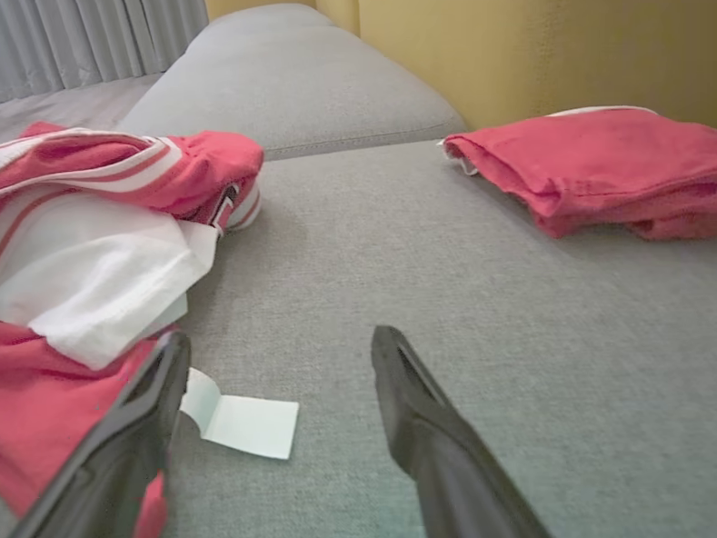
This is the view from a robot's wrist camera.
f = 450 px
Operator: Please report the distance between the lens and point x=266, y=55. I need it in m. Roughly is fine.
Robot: About 0.98 meters.
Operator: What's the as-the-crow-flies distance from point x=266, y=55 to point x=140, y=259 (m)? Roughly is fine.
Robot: About 0.91 meters.
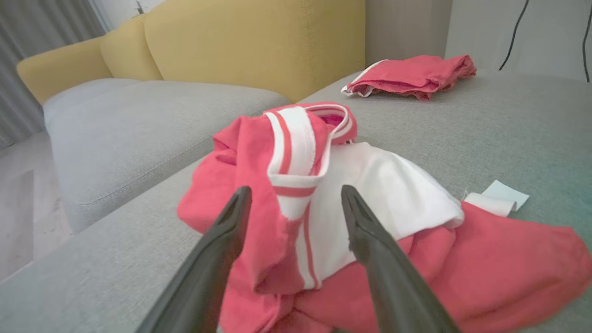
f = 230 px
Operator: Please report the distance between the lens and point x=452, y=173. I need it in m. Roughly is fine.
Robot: About 0.19 meters.
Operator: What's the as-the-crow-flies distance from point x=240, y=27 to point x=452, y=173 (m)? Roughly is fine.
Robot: About 0.71 meters.
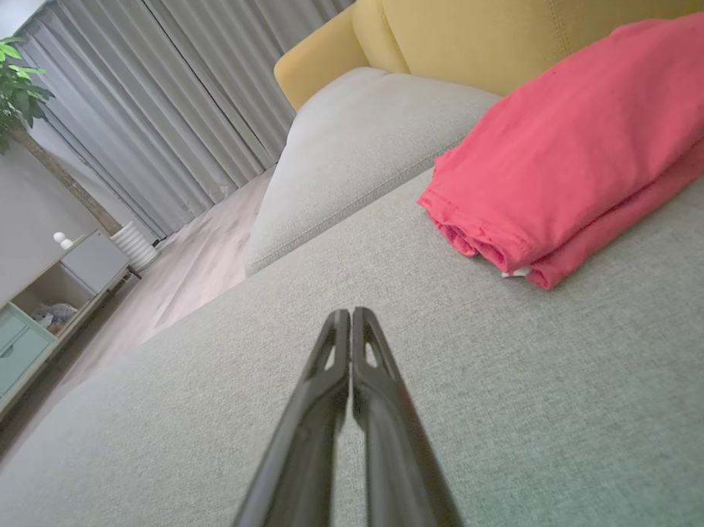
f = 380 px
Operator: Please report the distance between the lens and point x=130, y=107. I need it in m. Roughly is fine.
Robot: About 3.43 meters.
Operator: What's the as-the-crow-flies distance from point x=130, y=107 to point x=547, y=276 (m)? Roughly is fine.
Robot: About 4.10 meters.
